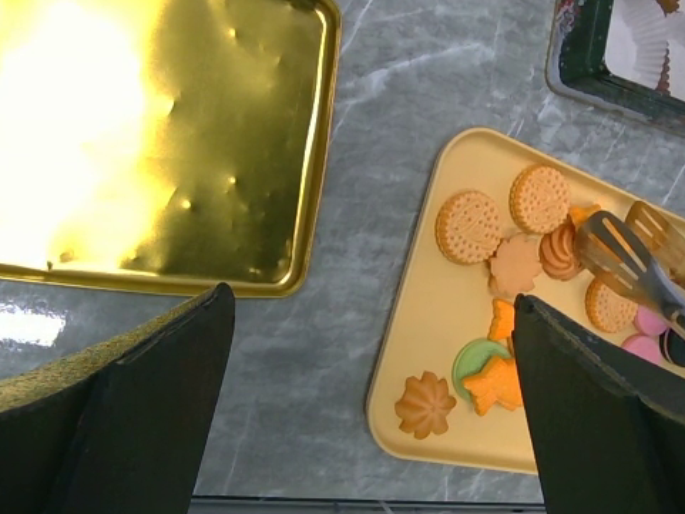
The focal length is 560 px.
Is the green cookie at (479, 350) less than 0.5 m away from the gripper tips or not?
A) No
B) Yes
=> B
In the direction the gripper is pointing, how far off is the orange cookie at (540, 194)?
A) 0.33 m
B) 0.19 m
=> B
Looking at the image, how far left or right of the fingertips is the orange cookie at (540, 194)?
A) right 0.11 m
B) left 0.11 m
=> A
